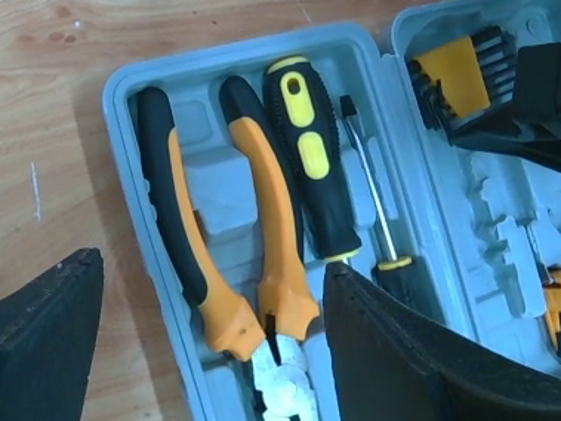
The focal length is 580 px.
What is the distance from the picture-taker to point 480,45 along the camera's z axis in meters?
0.286

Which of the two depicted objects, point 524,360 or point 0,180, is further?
point 524,360

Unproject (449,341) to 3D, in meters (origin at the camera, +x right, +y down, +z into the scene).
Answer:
(0.027, 0.021, 0.097)

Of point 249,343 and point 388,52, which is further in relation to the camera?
point 388,52

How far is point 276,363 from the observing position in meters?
0.223

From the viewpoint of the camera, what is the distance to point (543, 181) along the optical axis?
0.294 meters

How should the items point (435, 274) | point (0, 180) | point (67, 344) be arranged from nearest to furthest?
point (67, 344) → point (0, 180) → point (435, 274)

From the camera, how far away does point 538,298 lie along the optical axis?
0.282 m

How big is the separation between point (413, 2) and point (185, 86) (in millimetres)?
132

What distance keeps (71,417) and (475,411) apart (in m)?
0.086

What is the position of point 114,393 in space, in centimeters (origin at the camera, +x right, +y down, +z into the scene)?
(-6.4, 7.1, 21.9)

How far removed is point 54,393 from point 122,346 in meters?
0.120

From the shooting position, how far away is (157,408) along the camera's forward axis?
0.225 meters

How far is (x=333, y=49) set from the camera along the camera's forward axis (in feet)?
0.820

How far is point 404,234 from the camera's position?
25.4 cm

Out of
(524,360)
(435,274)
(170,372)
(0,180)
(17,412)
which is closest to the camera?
(17,412)

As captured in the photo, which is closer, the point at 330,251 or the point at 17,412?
the point at 17,412

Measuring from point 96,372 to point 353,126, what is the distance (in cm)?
14.5

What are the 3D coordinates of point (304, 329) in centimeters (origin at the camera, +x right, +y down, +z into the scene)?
(0.9, 4.6, 22.7)

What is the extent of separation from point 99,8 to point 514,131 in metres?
0.168

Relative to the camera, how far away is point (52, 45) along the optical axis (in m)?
0.219

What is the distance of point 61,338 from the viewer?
0.107 metres

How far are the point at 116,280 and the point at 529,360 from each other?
201mm
